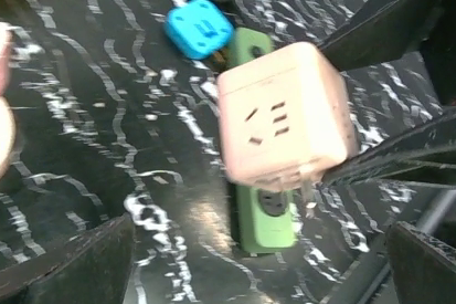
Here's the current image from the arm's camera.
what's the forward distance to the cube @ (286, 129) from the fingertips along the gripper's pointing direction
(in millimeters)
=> Close to 61 millimeters.
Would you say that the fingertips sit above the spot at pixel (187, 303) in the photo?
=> Yes.
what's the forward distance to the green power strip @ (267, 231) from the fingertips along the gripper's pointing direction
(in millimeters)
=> Close to 141 millimeters.
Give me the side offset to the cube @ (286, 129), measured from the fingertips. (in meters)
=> Approximately 0.010 meters right.
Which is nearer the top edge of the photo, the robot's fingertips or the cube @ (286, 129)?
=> The cube @ (286, 129) is nearer the top of the photo than the robot's fingertips.
